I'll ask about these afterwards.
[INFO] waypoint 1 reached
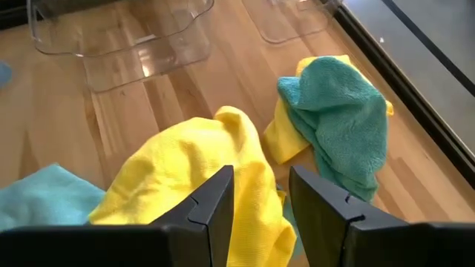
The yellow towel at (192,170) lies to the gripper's left.
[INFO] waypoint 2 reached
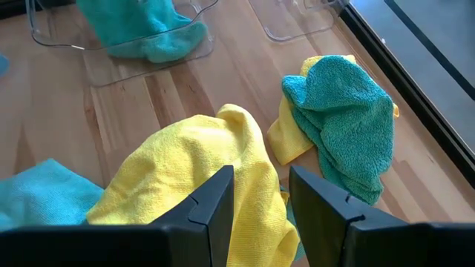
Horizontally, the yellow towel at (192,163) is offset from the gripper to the left.
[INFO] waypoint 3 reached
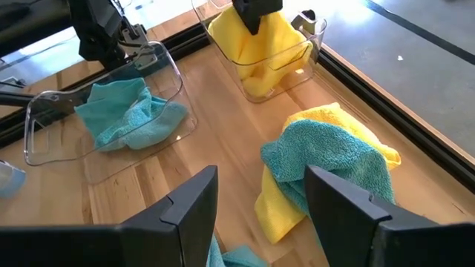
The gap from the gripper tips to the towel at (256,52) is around 34.7 cm.
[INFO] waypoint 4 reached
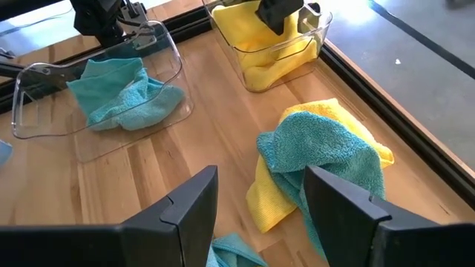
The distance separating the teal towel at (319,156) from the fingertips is 19.5 cm.
